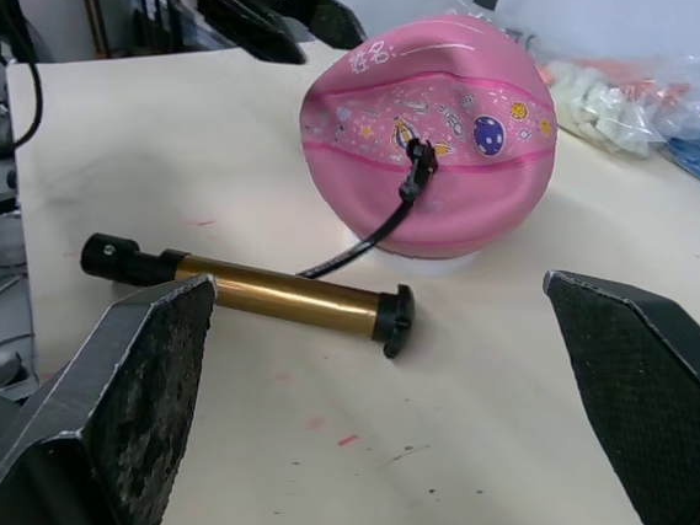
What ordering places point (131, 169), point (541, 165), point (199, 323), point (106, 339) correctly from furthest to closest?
point (131, 169) > point (541, 165) > point (199, 323) > point (106, 339)

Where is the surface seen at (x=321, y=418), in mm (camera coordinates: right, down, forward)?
(-15, 82, 256)

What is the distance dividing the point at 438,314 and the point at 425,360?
0.044m

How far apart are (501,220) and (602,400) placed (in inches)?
9.66

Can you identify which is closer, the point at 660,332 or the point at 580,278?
the point at 660,332

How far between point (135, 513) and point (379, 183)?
0.300 m

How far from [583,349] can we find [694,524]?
3.2 centimetres

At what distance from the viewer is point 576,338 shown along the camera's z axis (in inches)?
3.68

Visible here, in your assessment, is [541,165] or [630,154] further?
[630,154]

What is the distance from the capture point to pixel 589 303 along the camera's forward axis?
88mm

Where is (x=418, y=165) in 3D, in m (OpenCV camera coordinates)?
(0.045, -0.064, 0.322)

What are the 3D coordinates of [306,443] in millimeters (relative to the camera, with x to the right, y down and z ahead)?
(-22, 90, 243)

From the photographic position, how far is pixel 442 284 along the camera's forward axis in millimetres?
353

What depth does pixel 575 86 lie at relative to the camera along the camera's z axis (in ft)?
1.945

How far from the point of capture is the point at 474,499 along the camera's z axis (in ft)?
0.746

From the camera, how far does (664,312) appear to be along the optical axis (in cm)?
7.4

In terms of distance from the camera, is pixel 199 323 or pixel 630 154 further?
pixel 630 154

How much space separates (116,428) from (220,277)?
0.262 m

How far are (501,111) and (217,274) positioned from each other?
8.42 inches

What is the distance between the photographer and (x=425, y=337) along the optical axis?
0.310 metres

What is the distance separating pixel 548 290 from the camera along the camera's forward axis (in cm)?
10.6

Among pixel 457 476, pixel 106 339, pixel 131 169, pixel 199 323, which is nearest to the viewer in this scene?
pixel 106 339

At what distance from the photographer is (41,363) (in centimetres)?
26.7
